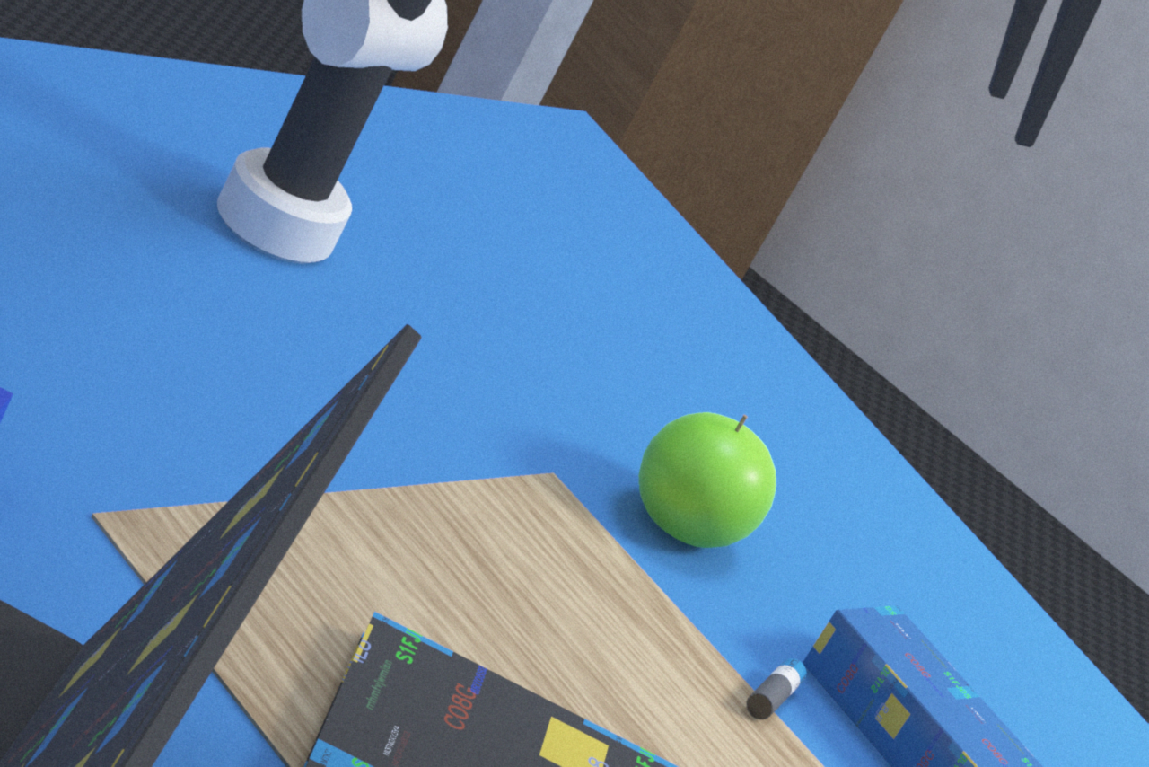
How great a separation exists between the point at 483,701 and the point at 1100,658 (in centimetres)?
256.3

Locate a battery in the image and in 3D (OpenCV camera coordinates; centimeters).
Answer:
(776, 689), at (10.1, 15.3, 142.4)

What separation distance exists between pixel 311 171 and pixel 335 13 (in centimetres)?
9.5

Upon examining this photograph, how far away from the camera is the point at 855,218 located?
13.631 feet

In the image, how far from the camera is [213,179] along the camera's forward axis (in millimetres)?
1634

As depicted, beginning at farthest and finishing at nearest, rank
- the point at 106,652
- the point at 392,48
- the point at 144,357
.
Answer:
the point at 392,48 > the point at 144,357 > the point at 106,652

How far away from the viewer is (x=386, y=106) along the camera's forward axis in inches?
71.92

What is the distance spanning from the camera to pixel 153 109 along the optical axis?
1673mm

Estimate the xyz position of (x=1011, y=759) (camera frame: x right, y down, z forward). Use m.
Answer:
(0.219, 0.188, 1.428)

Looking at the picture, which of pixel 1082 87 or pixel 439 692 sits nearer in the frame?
pixel 439 692

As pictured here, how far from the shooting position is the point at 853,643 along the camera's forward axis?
1.465 metres

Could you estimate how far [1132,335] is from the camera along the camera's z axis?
3.931 metres

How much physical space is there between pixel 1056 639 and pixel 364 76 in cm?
51.3

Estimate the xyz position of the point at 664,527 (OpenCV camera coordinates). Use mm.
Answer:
(48, 77, 1520)

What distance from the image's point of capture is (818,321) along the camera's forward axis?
4215 millimetres

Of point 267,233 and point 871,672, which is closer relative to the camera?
point 871,672

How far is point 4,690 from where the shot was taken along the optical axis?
115.6cm

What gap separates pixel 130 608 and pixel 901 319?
3060 mm
